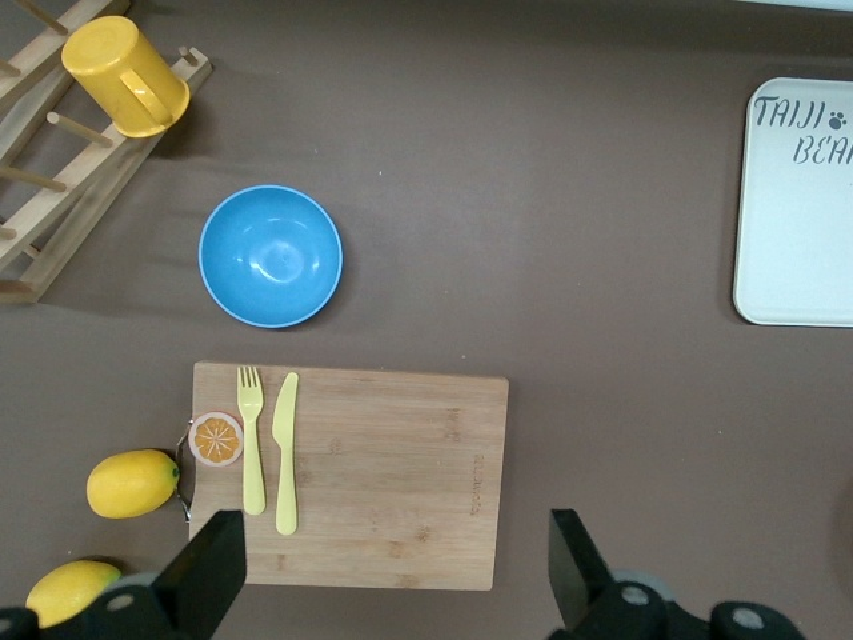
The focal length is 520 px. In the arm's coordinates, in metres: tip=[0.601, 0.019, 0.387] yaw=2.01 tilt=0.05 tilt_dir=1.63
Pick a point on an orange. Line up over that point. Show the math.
Orange: at (215, 439)
Where the gripper would land: (404, 345)
Offset right in the picture ≈ -0.199 m
Offset up in the picture ≈ -0.091 m
Picture right, in the arm's axes = (cos(yaw), sin(yaw)) = (cos(2.01), sin(2.01)) = (-0.425, 0.905)
Picture up, in the arm's axes = (-sin(yaw), cos(yaw)) = (-0.905, -0.425)
Move = offset right × picture right + offset up × picture up = -0.199 × (-0.425, 0.905) + (-0.091) × (-0.905, -0.425) = (0.167, -0.141) m
Goal = tip + move = (0.601, 0.019) + (0.167, -0.141) = (0.768, -0.122) m
Length of the move = √(0.167² + (-0.141)²) = 0.219 m
Lined up already (within 0.02 m)? 0.219 ≥ 0.02, so no
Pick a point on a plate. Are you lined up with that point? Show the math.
Plate: at (271, 254)
Where the gripper would land: (404, 345)
Offset right in the picture ≈ -0.134 m
Offset up in the picture ≈ 0.098 m
Picture right, in the arm's axes = (cos(yaw), sin(yaw)) = (cos(2.01), sin(2.01)) = (-0.425, 0.905)
Picture up, in the arm's axes = (-sin(yaw), cos(yaw)) = (-0.905, -0.425)
Move = offset right × picture right + offset up × picture up = -0.134 × (-0.425, 0.905) + 0.098 × (-0.905, -0.425) = (-0.032, -0.163) m
Goal = tip + move = (0.601, 0.019) + (-0.032, -0.163) = (0.569, -0.144) m
Length of the move = √((-0.032)² + (-0.163)²) = 0.166 m
Lined up (within 0.02 m)? 0.166 ≥ 0.02, so no
